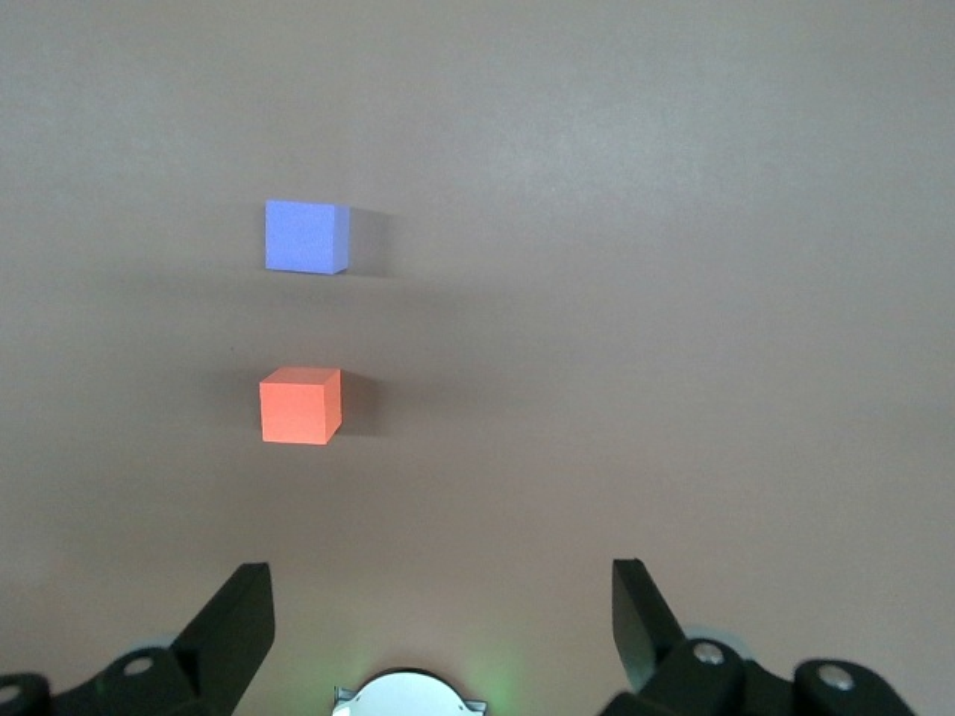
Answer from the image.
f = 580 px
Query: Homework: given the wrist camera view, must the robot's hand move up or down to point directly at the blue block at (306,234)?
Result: up
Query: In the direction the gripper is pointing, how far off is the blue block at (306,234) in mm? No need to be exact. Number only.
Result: 356
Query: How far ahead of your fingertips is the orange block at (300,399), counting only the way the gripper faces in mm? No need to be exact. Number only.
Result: 378
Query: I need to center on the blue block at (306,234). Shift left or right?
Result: left
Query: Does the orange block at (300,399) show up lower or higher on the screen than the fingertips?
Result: Higher.
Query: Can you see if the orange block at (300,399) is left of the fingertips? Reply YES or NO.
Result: YES.
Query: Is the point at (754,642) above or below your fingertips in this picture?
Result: Below.
